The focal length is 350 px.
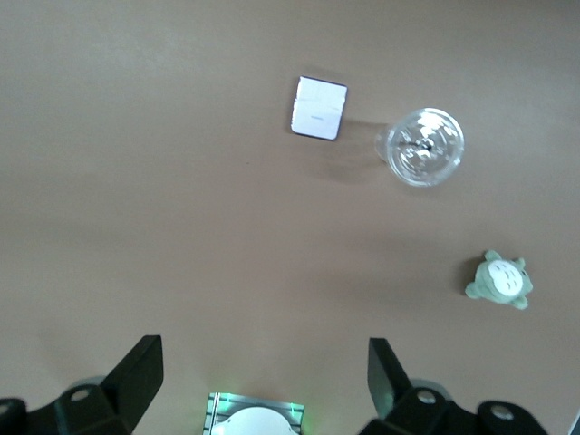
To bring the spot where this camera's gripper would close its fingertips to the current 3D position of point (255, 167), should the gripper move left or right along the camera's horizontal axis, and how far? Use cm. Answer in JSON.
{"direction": "left", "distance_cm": 5.2}

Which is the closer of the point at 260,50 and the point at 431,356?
the point at 260,50

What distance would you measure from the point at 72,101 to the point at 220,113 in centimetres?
23.5

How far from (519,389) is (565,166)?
464 millimetres

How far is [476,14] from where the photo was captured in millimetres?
540

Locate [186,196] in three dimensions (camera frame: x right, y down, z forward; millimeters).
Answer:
(-181, -39, 600)

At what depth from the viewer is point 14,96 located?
548 mm

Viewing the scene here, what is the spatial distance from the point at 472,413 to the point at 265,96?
0.53 metres

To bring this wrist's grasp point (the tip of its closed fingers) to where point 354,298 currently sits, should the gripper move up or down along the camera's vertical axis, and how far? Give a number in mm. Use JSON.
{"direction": "down", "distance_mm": 90}

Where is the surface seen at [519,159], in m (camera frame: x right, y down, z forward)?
(0.393, -0.103, 0.600)

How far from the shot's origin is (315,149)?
58.6 centimetres

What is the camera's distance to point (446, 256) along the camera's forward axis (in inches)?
25.34

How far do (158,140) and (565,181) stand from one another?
2.321 feet

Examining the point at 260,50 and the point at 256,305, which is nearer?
the point at 260,50

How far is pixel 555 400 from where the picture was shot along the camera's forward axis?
736mm

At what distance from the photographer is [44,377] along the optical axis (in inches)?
27.03

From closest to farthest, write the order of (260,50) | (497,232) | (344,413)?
(260,50), (497,232), (344,413)

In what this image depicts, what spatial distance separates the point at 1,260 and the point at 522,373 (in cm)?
102.8

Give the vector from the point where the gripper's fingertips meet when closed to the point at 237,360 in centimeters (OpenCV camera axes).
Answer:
(-9.6, 21.9, 52.5)

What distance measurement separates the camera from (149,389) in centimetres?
13.6

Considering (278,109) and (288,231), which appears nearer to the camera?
(278,109)

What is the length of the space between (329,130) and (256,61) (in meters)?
0.16

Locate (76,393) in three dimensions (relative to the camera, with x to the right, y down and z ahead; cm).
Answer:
(-6.5, 5.3, 10.5)

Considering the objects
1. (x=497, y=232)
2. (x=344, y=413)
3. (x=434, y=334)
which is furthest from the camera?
(x=344, y=413)

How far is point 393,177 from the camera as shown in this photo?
23.71 inches

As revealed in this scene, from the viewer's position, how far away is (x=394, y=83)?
563 mm

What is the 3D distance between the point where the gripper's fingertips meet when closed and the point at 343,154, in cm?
46.8
